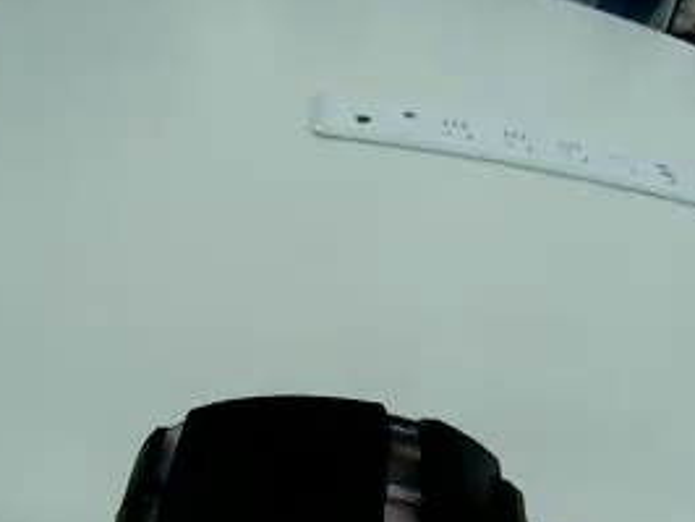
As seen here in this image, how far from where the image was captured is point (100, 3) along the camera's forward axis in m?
0.489

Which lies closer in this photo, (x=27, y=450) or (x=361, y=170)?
(x=27, y=450)

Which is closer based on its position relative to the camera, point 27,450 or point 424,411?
point 27,450

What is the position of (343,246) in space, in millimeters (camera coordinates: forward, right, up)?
(251, -2, 6)

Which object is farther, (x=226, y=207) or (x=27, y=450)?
(x=226, y=207)

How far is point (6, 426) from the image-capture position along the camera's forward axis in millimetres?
159

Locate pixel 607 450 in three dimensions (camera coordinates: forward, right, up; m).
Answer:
(0.186, 0.099, -0.071)

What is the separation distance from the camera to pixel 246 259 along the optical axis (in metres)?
0.237

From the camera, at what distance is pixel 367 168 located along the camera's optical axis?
304mm

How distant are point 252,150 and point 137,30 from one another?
233mm

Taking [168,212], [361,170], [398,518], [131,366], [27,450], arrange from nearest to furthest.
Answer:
[398,518] < [27,450] < [131,366] < [168,212] < [361,170]

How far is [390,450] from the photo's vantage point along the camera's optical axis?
0.083m

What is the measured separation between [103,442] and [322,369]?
0.270 feet

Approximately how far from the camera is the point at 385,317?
222mm

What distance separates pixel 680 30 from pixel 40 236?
3.295 m

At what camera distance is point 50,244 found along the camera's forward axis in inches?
8.95

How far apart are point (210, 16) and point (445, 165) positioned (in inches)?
11.59

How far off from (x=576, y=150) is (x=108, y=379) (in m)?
0.331

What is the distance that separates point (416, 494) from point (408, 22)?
0.532 m

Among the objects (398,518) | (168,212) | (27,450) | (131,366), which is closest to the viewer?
(398,518)

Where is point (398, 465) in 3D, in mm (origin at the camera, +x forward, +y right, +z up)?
(81, 8, -32)

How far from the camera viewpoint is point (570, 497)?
170 mm

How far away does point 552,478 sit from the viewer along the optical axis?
6.89 inches
